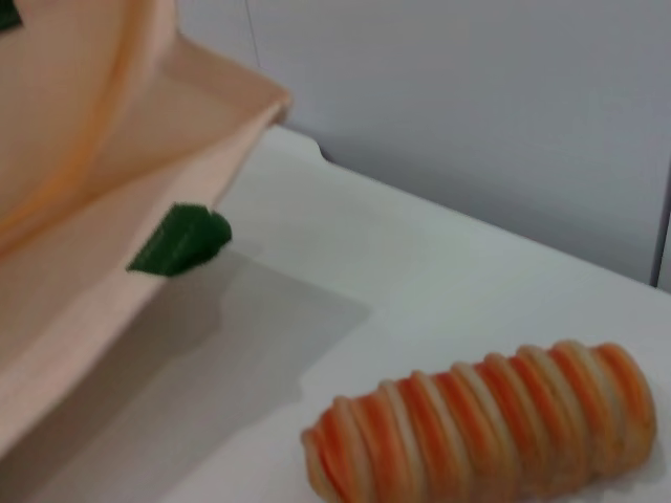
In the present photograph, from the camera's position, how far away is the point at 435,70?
0.446 meters

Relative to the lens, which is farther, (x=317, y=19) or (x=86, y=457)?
(x=317, y=19)

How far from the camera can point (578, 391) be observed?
0.917 ft

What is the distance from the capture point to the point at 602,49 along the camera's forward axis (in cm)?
34.8

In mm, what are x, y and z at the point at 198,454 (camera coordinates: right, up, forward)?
(-75, -105, 332)

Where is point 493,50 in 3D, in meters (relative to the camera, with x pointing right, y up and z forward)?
(0.095, 0.127, 0.402)

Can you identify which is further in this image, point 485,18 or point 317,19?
point 317,19

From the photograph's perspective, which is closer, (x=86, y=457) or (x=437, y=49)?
(x=86, y=457)

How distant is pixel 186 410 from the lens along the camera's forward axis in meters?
0.357

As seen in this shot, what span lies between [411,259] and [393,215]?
56 millimetres

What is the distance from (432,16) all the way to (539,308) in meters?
0.204

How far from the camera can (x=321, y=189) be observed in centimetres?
52.2

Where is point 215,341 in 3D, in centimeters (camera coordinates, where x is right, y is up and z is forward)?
(-8.0, -5.5, 39.8)

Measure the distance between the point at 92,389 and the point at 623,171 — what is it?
0.340m

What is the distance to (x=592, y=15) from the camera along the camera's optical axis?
342 millimetres

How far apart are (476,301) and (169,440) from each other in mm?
197

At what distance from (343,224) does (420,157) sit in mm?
87

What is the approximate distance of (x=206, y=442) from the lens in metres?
0.337

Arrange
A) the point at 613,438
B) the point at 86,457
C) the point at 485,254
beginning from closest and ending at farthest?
the point at 613,438
the point at 86,457
the point at 485,254

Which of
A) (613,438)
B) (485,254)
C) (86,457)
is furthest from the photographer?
(485,254)

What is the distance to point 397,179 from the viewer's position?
540 millimetres

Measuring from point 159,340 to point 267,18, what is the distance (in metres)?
0.307

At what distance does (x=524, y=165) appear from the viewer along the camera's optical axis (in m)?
0.434
